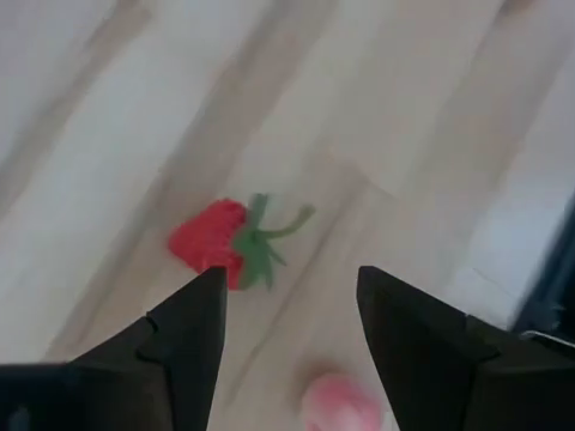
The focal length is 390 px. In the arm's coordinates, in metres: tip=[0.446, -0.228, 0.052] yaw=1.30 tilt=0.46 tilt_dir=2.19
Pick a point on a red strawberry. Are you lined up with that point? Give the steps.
Red strawberry: pixel (221, 238)
Spot straight below the gripper: (251, 266)
Offset right in the image ≈ -0.014 m
Offset up in the image ≈ 0.012 m
Image right, in the arm's axes = (cos(yaw), sin(yaw)) = (cos(1.30), sin(1.30)) = (0.267, 0.964)
Image up, in the arm's axes = (-sin(yaw), cos(yaw)) = (-0.964, 0.267)
Move = offset right · image right + offset up · image up = -0.014 · (0.267, 0.964) + 0.012 · (-0.964, 0.267) = (-0.015, -0.010) m
New position = tip + move = (0.446, -0.228) + (-0.015, -0.010) = (0.431, -0.238) m
Distance to move = √((-0.015)² + (-0.010)²) = 0.018 m
Lined up (within 0.02 m)? 0.018 < 0.02, so yes
